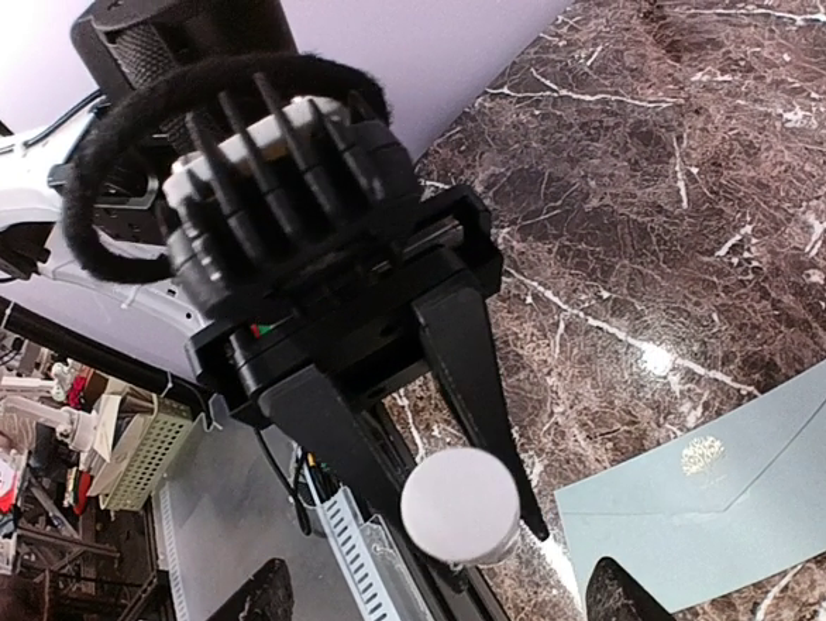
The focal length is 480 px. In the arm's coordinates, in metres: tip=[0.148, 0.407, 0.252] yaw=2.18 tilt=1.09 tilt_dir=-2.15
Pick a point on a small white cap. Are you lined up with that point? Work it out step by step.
Small white cap: at (458, 497)
Where the gripper would land if it went straight down: (659, 571)
Gap right in the picture ≈ 0.010 m (measured parallel to the ground, though from here the point appears left of the landing spot)
Gap up in the picture ≈ 0.018 m
Picture right, in the arm's axes = (cos(yaw), sin(yaw)) = (cos(2.18), sin(2.18)) = (-0.572, 0.820)
Picture up, in the arm's axes = (-sin(yaw), cos(yaw)) = (-0.820, -0.572)
Move = gap right * picture right + gap up * picture up = 0.010 * (-0.572, 0.820) + 0.018 * (-0.820, -0.572) = (-0.020, -0.002) m
Goal = tip + move = (0.148, 0.407) + (-0.020, -0.002) = (0.128, 0.405) m
Length of the move = sqrt((-0.020)^2 + (-0.002)^2) = 0.02010 m
Lined up (within 0.02 m)? 0.02010 >= 0.02, so no
